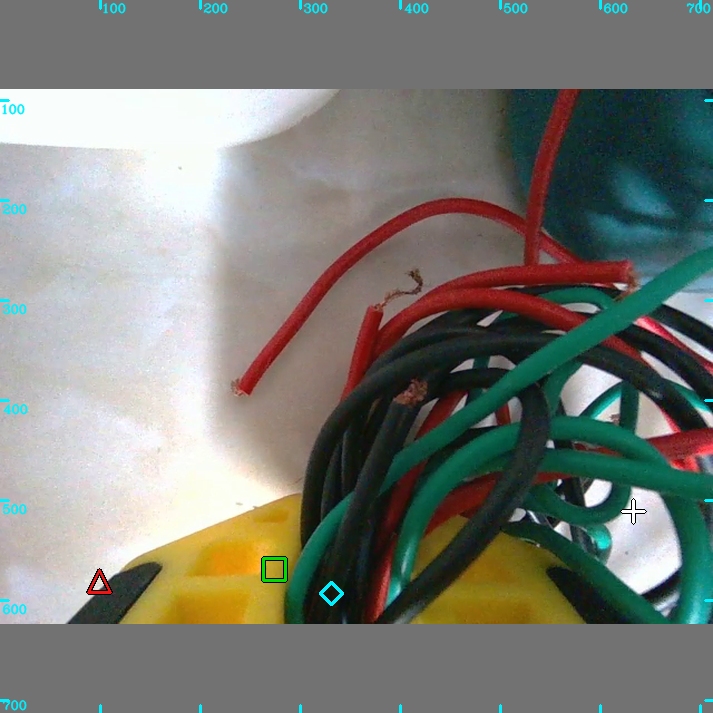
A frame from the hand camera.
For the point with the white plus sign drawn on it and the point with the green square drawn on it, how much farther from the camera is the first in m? 0.061 metres.
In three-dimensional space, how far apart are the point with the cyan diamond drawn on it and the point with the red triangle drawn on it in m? 0.057 metres.
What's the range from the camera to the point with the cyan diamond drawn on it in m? 0.060 metres.
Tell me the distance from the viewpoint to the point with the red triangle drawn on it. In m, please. 0.088 metres.
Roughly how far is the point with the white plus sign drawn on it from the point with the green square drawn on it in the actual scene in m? 0.112 metres.
